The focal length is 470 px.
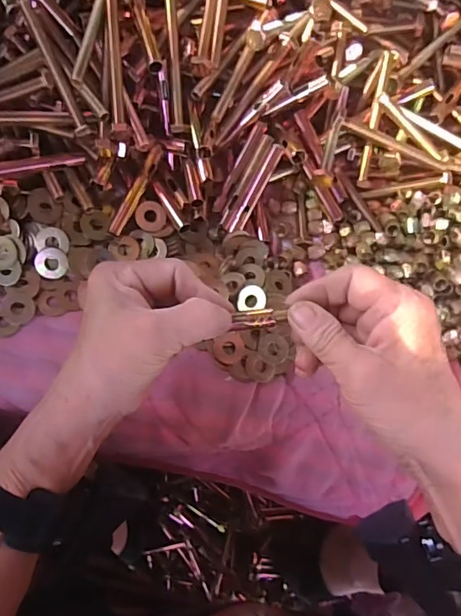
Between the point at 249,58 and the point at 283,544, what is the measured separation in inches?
25.87

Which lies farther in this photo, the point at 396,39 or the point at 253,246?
the point at 396,39

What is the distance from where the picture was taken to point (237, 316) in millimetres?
278

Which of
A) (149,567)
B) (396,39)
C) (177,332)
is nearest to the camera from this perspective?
(177,332)

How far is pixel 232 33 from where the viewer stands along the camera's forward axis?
428 mm

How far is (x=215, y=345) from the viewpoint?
0.371m

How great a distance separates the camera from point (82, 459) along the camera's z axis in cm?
27.1

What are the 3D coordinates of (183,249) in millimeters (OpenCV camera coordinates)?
(-40, -46, 396)

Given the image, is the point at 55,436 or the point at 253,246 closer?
the point at 55,436

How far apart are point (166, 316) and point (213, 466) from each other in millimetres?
238

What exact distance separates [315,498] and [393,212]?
26.0 cm

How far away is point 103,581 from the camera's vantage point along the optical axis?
0.347m

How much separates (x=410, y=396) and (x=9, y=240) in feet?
0.965

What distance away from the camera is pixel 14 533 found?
0.800 ft

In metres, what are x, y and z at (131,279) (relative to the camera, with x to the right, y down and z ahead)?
(-0.057, -0.015, 0.266)

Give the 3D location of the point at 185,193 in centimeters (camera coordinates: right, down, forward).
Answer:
(-3.8, -9.1, 39.4)

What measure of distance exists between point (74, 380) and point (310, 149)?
11.25 inches

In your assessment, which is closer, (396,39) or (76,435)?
(76,435)

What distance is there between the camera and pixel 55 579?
1.064 ft

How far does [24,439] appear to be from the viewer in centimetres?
24.8

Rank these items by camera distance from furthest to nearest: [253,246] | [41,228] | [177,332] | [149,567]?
[149,567], [253,246], [41,228], [177,332]

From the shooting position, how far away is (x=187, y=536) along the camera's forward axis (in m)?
0.688

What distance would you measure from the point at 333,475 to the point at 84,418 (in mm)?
225
